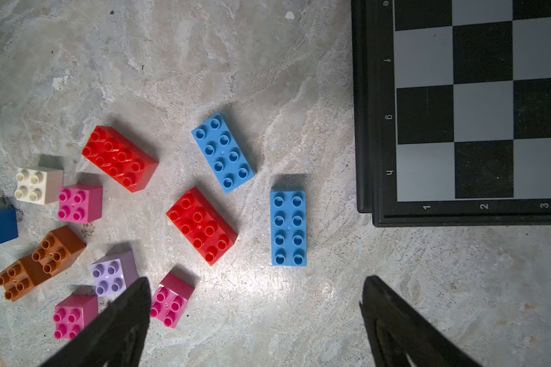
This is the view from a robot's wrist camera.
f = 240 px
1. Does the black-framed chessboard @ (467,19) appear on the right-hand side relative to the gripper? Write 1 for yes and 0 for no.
1
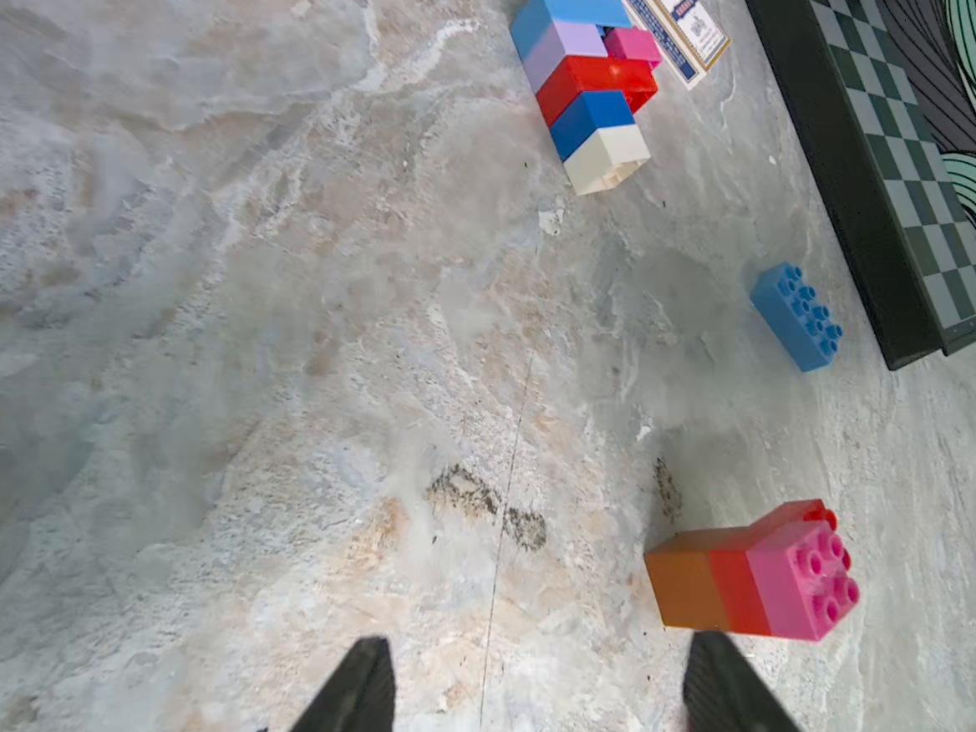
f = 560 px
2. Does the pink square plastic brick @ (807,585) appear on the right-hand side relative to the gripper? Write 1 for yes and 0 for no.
1
